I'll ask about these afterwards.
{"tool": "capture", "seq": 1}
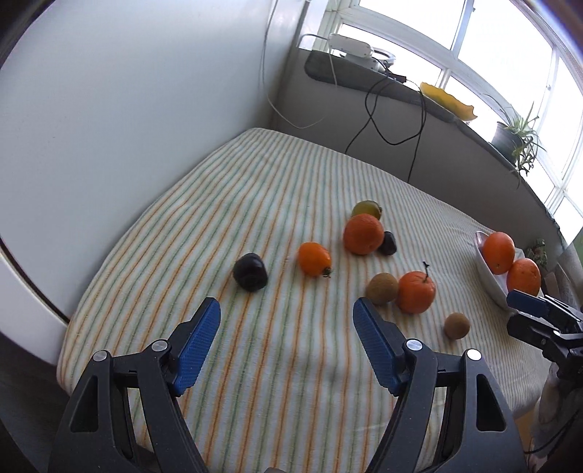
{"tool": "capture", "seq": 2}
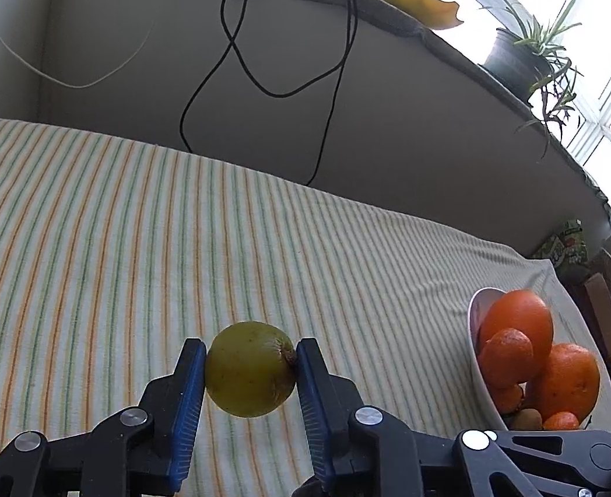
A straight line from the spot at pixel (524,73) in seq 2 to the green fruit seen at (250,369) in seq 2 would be 27.4 inches long.
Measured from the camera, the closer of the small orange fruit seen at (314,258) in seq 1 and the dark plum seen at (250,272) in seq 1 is the dark plum.
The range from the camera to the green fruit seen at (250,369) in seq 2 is 4.3 inches.
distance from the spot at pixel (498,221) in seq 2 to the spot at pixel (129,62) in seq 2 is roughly 31.5 inches
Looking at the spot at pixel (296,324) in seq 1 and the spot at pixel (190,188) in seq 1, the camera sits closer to the spot at pixel (296,324) in seq 1.
